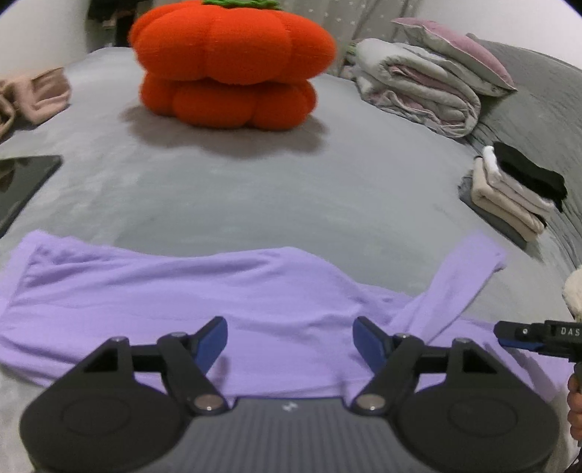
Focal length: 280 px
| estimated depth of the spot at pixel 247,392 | 16.2 centimeters |
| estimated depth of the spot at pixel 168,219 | 26.6 centimeters |
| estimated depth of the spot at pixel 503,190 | 44.5 centimeters |
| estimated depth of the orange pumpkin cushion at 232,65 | 33.0 centimeters |
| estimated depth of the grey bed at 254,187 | 34.4 centimeters |
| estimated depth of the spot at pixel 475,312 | 27.9 centimeters |
